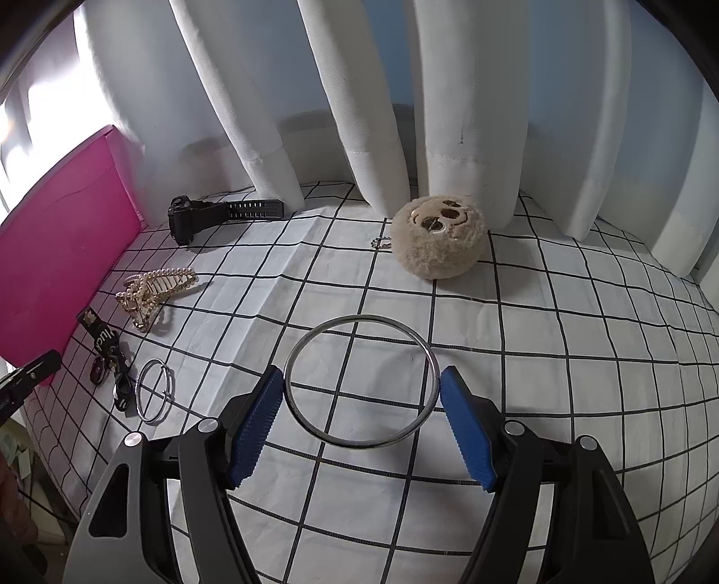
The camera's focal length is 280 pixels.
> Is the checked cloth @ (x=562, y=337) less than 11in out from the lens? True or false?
true
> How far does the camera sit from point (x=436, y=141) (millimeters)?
approx. 172mm
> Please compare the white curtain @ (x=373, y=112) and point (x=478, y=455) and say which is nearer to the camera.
point (x=478, y=455)
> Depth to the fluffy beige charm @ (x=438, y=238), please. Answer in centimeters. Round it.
approx. 16cm
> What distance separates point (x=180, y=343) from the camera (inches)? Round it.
approx. 7in
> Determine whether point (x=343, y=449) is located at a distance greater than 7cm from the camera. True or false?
true
